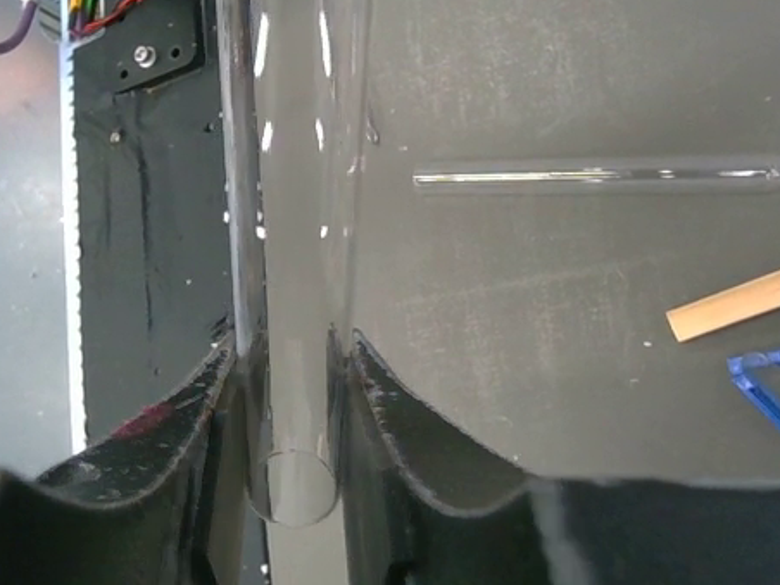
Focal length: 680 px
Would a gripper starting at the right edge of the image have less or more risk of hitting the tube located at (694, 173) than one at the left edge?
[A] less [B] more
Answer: B
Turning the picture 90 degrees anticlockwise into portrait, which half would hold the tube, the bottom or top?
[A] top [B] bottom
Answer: A
